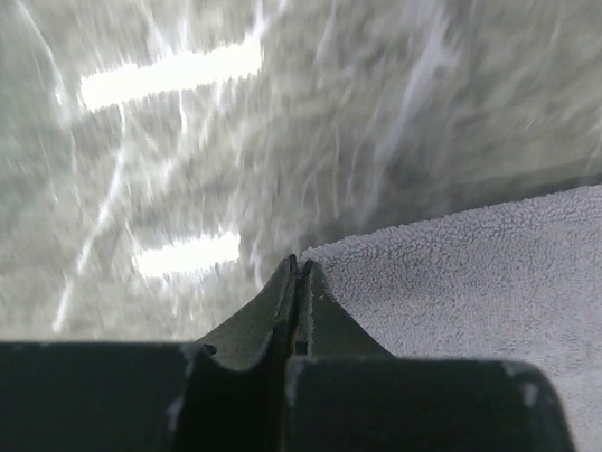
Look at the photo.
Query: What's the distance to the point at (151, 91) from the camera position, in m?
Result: 0.144 m.
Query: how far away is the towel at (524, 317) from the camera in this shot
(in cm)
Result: 16.3 cm.
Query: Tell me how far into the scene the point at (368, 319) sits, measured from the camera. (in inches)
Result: 6.5 in.
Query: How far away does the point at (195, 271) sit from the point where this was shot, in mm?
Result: 168 mm.
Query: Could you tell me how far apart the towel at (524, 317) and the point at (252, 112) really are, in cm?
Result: 12.6 cm.
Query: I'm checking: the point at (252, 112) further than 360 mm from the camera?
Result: No.
